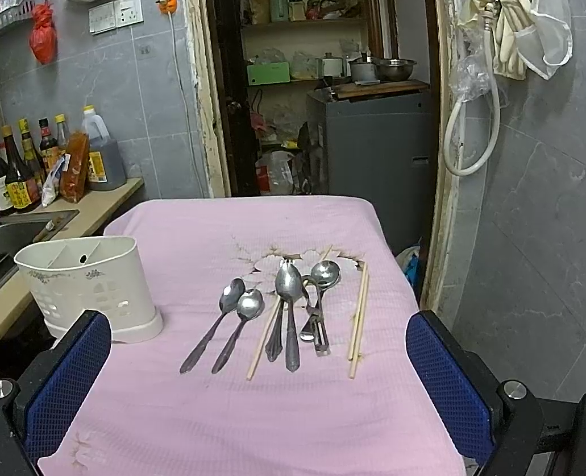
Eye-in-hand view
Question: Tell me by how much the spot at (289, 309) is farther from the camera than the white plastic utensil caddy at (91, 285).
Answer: approximately 0.090 meters

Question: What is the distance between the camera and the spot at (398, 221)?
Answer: approximately 1.509 meters

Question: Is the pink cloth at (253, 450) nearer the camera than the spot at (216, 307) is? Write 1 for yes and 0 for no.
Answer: 1

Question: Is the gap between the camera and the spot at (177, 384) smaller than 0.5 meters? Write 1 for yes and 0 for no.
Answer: 1

